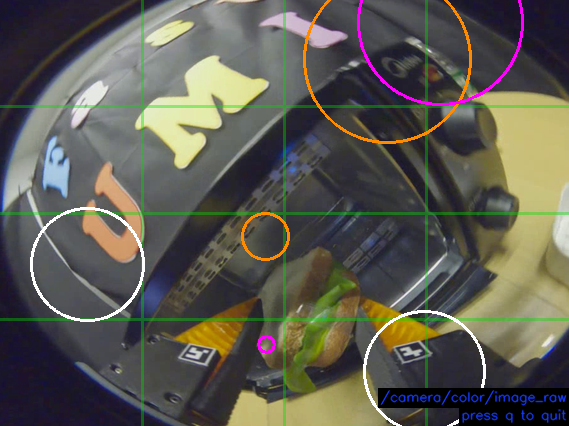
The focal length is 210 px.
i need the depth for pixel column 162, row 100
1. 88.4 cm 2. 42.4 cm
2
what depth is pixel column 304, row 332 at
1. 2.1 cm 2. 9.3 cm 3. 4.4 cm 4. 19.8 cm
2
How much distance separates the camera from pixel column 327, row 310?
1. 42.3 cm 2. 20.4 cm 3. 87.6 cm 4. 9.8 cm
4
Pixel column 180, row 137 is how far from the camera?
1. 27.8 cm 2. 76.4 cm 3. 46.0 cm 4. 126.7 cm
3
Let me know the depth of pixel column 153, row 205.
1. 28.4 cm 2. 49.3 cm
2
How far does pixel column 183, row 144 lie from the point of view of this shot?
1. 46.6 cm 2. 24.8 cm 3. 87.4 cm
1
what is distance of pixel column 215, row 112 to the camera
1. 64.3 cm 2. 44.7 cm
2
